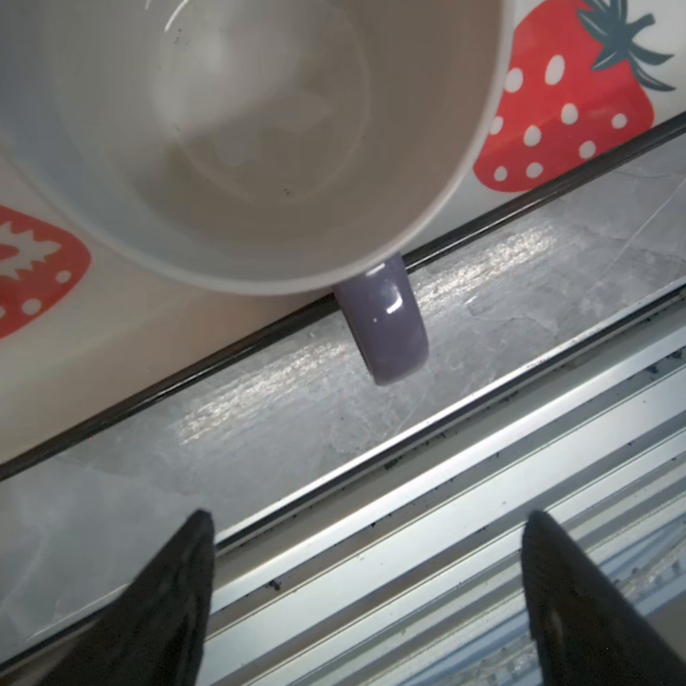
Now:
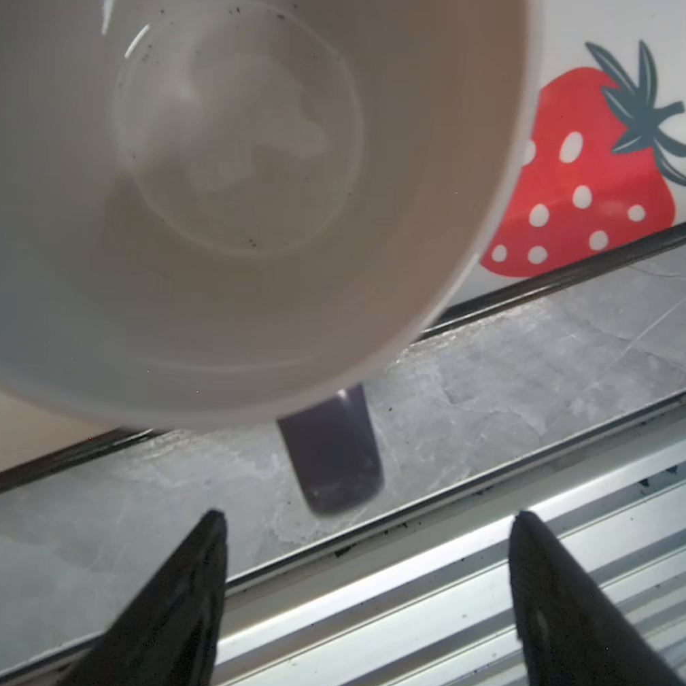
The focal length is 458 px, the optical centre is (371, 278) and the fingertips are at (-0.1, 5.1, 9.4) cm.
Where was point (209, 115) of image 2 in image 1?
[237, 86]
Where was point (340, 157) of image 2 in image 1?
[352, 108]
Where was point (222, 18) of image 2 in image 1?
out of view
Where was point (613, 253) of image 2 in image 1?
[601, 159]
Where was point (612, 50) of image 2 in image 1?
out of view
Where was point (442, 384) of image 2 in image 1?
[463, 299]
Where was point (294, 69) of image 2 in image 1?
[303, 37]
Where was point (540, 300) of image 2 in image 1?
[541, 212]
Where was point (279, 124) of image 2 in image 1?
[295, 90]
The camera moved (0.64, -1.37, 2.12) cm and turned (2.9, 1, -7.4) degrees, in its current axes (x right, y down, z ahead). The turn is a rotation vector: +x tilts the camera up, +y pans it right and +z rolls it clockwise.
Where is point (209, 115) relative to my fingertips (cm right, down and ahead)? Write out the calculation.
In image 1: (237, 86)
Lens distortion: small
With the camera's turn undone = (237, 86) rotated by (-2.9, -1, 7.4) degrees = (255, 96)
Shift in x = 255 − 209 = 46 px
Pixels from centre = 255 − 371 = -116 px
Depth = (focal length × move right − pixels from centre × move ahead) ÷ shift = (458 × 0.64 − (-116) × 2.12) ÷ 46 = (293.12 − (-245.92)) ÷ 46 = 539.04 ÷ 46 = 11.7 cm
Right of the camera ≈ -4.1 cm
Down from the camera ≈ -3.9 cm
Offset = (right, down, depth) − fingertips = (-4.1, -3.9, 11.7) − (-0.1, 5.1, 9.4) = (-4.0, -9.0, 2.3) cm
Between the fingers? no
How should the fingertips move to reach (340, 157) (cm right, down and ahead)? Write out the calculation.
In image 1: (352, 108)
Lens distortion: small, but non-square pixels can throw off triangulation
Depth by eye ≈ 13.0 cm
Right of the camera ≈ -0.9 cm
Down from the camera ≈ -3.2 cm
Offset = (right, down, depth) − fingertips = (-0.9, -3.2, 13.0) − (-0.1, 5.1, 9.4) = (-0.8, -8.3, 3.6) cm
Between the fingers? no
